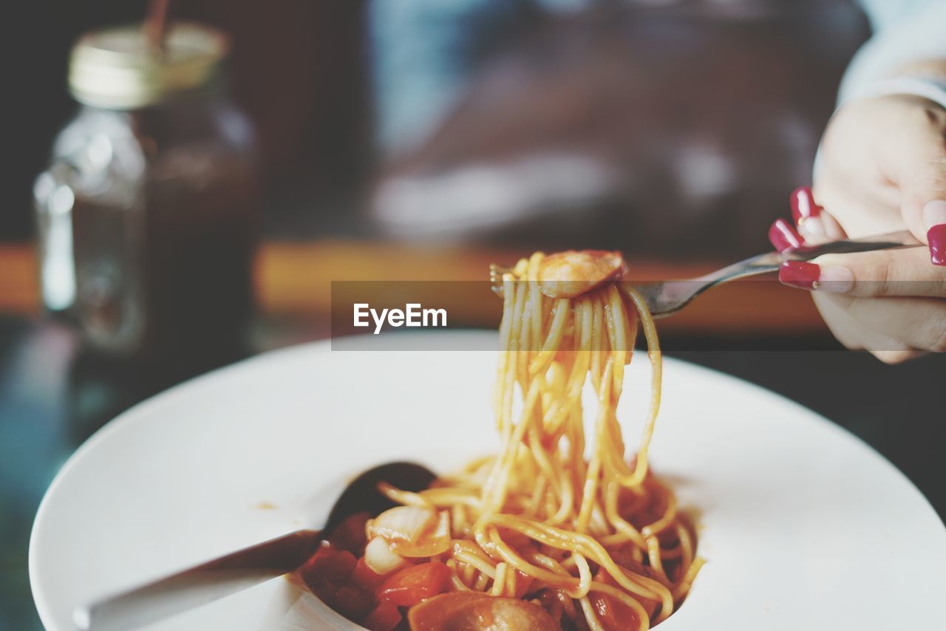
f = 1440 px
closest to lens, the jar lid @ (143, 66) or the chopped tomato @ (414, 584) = the chopped tomato
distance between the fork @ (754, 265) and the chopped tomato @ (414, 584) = 0.162 m
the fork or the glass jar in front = the fork
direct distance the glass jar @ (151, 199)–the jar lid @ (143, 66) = 0.056 m
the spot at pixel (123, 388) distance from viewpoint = 0.629 m
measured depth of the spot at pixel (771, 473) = 0.540 m
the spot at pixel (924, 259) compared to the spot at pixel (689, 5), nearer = the spot at pixel (924, 259)
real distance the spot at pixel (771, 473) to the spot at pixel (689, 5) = 0.453 m
